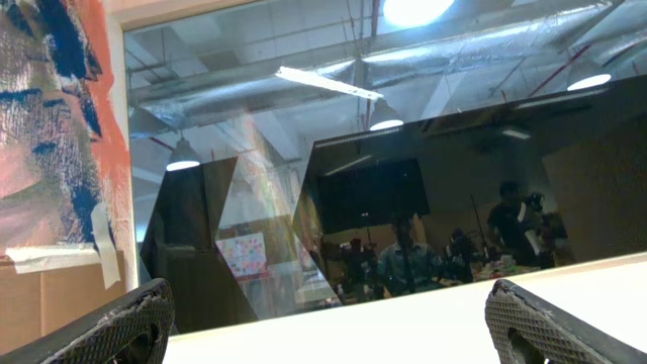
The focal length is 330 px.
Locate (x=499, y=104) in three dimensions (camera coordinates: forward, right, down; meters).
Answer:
(0.840, 0.449, -0.201)

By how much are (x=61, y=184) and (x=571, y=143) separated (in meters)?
1.164

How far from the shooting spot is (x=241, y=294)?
0.811 meters

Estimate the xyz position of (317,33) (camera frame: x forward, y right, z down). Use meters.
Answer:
(0.930, -0.022, -0.423)

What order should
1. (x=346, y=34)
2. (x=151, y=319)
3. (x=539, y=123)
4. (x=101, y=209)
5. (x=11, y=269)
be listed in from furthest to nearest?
(x=346, y=34)
(x=539, y=123)
(x=101, y=209)
(x=11, y=269)
(x=151, y=319)

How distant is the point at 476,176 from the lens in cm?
81.4

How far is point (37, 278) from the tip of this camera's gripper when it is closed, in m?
0.715

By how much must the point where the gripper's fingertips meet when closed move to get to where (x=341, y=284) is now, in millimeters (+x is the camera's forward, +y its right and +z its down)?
(700, 39, 213)

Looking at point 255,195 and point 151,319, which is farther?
point 255,195

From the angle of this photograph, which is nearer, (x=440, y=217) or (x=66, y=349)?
(x=66, y=349)

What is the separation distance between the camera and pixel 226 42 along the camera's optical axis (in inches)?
37.34

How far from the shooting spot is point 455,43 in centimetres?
88.3

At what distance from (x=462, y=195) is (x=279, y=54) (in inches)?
24.61

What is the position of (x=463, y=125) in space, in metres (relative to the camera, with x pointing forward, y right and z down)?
(0.839, 0.353, -0.146)

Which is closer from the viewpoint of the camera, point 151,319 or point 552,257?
point 151,319

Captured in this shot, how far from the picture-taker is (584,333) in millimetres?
62

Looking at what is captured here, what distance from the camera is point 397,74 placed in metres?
0.881

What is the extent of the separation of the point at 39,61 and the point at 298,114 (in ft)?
1.853

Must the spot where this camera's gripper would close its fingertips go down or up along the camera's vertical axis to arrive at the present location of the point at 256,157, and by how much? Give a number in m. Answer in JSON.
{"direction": "up", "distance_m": 0.101}

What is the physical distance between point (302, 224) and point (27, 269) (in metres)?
0.533

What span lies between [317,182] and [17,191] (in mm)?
591

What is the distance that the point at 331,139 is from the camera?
86.4 cm

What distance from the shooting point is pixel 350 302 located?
78.5 centimetres

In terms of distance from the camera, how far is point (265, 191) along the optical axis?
0.854 m

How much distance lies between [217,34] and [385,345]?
0.945 meters

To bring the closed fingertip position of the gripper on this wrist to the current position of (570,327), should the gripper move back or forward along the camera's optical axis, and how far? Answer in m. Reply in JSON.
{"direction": "back", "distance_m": 0.031}

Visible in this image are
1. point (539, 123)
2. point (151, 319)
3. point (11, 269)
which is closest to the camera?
point (151, 319)
